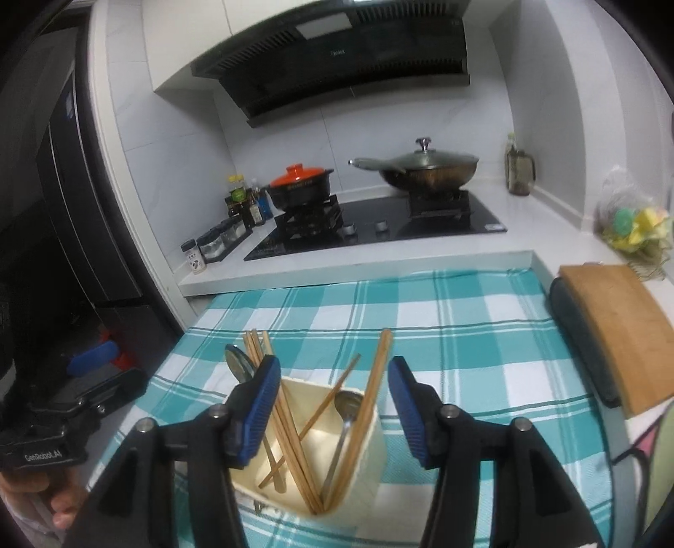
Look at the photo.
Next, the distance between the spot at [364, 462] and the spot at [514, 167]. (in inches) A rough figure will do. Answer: 40 in
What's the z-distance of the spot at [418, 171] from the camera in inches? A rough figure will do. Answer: 23 in
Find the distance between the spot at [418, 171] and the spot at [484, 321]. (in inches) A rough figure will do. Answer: 16 in
